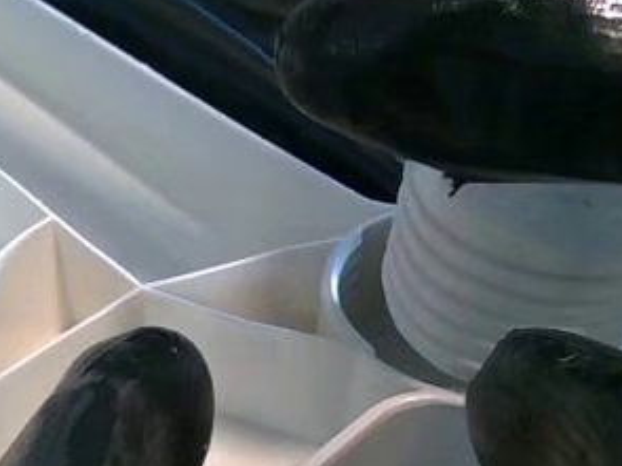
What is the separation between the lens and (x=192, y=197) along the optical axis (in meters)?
0.223

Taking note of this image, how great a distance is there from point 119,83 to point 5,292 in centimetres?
8.8

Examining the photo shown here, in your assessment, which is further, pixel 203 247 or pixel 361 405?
pixel 203 247

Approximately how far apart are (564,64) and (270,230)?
121mm

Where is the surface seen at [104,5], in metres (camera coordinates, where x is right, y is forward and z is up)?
(-0.066, 0.277, 0.072)

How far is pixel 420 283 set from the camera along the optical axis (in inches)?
5.86

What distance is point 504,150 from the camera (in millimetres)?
98

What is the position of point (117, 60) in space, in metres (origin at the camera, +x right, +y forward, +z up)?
(-0.053, 0.236, 0.047)

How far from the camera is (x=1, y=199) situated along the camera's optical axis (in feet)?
0.639

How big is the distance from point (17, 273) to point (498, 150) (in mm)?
107

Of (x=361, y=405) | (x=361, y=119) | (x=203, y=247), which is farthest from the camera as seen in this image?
(x=203, y=247)

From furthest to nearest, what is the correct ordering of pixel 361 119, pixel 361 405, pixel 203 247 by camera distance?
1. pixel 203 247
2. pixel 361 405
3. pixel 361 119

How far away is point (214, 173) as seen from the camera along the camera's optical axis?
0.218 metres

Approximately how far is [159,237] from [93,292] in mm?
48

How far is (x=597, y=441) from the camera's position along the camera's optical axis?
0.073m

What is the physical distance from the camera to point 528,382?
88 millimetres

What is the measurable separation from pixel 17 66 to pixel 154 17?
0.148ft

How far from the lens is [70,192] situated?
0.755ft

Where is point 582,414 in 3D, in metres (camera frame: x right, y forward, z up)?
(0.024, 0.076, -0.016)

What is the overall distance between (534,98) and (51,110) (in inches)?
7.58

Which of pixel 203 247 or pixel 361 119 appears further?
pixel 203 247

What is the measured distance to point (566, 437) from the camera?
0.258 ft
